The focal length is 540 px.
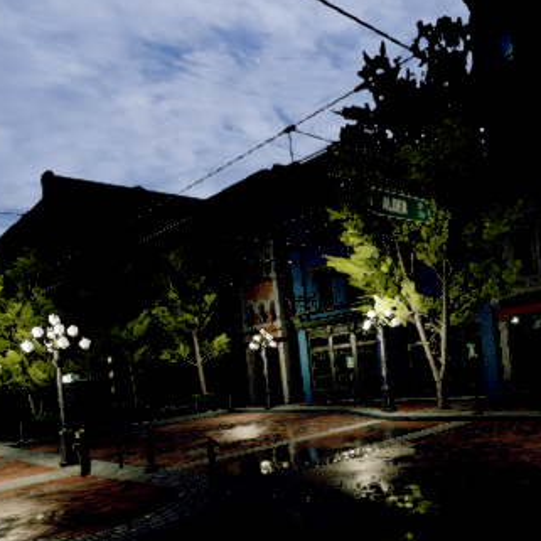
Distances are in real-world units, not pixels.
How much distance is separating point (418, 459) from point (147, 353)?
17.2 m

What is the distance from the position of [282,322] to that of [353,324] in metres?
5.29

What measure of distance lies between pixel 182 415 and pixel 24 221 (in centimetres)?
1978

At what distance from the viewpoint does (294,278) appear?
2674cm

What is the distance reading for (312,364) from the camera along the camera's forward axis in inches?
1007

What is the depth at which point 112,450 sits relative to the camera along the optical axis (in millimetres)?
16641

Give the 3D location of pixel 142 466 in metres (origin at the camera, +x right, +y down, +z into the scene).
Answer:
(-3.03, 4.75, 12.90)

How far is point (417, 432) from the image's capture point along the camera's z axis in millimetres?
12812

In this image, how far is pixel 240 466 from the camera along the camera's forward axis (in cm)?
1117

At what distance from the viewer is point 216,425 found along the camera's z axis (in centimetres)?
2081

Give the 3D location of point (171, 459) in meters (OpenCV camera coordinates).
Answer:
(-2.46, 4.80, 13.43)

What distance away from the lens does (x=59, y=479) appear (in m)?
11.7

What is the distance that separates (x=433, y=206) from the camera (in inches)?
613

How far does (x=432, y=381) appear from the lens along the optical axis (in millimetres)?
21168

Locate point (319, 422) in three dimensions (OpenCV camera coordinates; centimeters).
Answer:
(168, 523, 1779)
